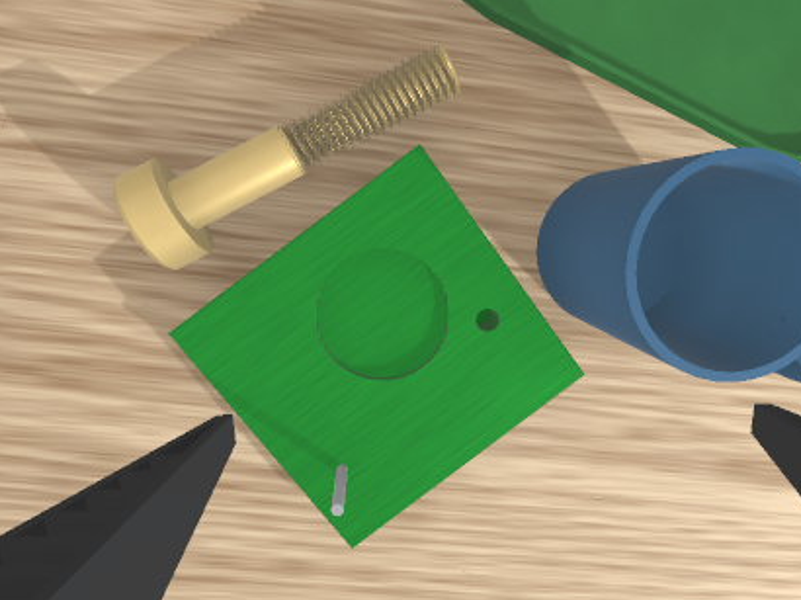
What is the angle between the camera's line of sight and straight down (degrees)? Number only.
8
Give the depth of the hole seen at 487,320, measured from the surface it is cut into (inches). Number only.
0.7
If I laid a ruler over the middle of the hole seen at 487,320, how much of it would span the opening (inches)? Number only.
0.4
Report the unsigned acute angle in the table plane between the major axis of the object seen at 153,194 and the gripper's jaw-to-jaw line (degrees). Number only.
26
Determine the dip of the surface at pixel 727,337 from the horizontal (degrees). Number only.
90
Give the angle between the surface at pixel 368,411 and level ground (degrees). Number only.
0
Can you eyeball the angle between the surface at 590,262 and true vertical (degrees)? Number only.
0
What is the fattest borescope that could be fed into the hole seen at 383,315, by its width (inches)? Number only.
2.0
